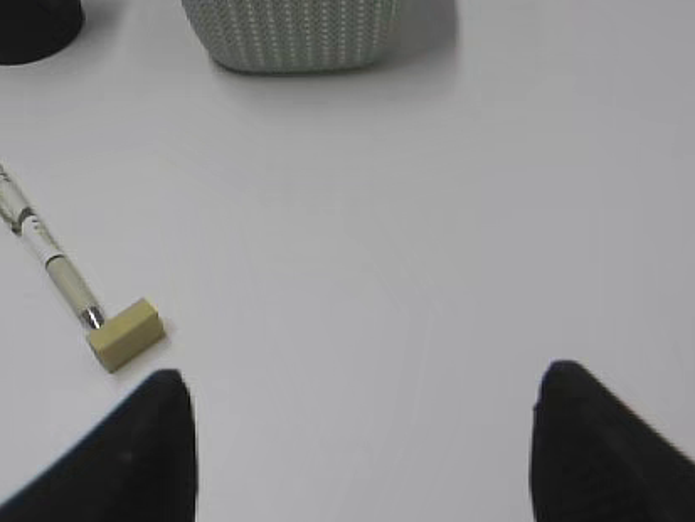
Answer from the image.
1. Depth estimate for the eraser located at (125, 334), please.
0.374 metres
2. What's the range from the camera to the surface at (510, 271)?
0.412 metres
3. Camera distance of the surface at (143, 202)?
0.445 metres
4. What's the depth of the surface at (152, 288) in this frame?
0.411 metres
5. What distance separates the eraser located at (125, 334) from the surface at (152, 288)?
0.041 metres
